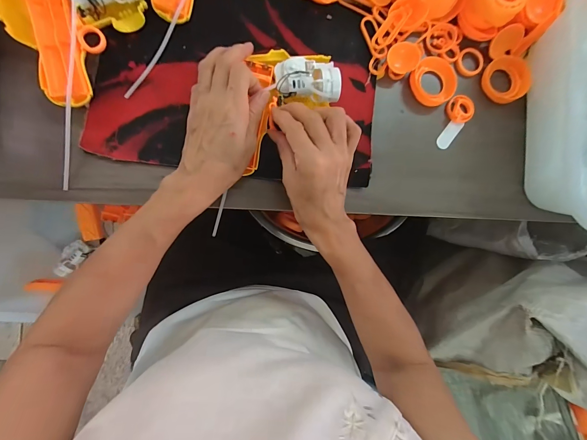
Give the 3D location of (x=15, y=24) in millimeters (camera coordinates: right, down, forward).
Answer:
(-280, -197, 287)

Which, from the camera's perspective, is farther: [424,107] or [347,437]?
[424,107]

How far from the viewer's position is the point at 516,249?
472 millimetres

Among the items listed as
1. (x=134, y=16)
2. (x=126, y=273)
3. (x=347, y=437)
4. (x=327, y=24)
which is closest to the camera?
(x=347, y=437)

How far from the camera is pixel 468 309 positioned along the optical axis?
1.441ft

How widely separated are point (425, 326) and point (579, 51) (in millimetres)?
407

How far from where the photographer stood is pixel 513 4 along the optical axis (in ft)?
1.070

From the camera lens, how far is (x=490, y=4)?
327 mm

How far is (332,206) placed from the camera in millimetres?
285

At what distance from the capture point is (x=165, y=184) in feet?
0.906

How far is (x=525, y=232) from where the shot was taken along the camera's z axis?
45.8 cm

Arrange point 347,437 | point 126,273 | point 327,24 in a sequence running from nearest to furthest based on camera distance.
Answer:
point 347,437
point 126,273
point 327,24

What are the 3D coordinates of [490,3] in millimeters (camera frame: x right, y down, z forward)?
(225, -247, 327)

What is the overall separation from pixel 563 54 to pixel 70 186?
55.7 cm

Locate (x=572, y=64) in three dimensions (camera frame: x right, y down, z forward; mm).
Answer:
(301, -168, 308)

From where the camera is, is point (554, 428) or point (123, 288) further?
point (554, 428)

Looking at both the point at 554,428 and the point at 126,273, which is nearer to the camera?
the point at 126,273

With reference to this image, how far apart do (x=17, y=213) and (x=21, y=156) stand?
310mm

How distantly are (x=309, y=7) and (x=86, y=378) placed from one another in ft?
1.496

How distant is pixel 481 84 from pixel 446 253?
0.353 metres

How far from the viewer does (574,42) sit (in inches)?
12.03

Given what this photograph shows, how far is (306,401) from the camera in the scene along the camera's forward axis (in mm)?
213

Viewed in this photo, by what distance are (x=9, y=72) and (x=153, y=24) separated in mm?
163
